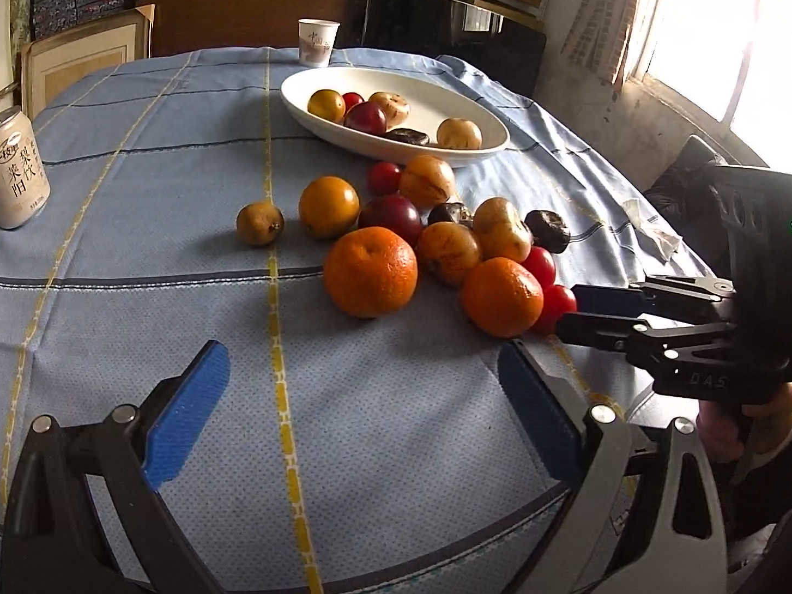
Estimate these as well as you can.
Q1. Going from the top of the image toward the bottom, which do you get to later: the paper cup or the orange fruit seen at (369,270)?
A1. The orange fruit

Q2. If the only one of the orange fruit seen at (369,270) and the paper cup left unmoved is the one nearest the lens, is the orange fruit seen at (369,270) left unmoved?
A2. Yes

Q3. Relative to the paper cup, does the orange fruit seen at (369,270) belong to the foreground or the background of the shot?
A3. The foreground

